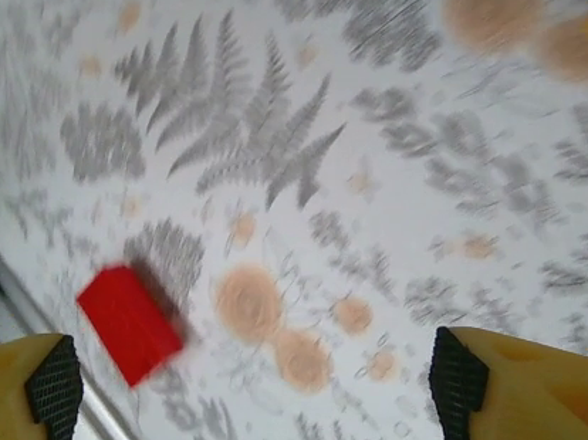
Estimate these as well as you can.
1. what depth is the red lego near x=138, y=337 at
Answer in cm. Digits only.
30.8
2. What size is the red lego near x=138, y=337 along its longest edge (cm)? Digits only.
6.2
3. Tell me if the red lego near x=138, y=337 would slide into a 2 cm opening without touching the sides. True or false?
False
